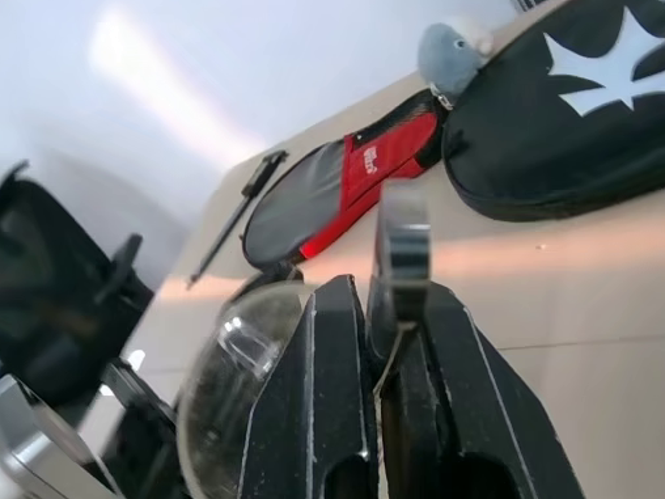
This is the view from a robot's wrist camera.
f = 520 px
(1) Need the closer of point (x=613, y=143) and point (x=217, y=277) to the camera. Tell me briefly.
Solution: It's point (x=613, y=143).
(2) What's the depth of point (x=453, y=360) in this frame? Tell me briefly.
Solution: Estimated at 6.6 centimeters.
(3) Compared with point (x=406, y=398), is point (x=505, y=254) closer to the camera?
Solution: no
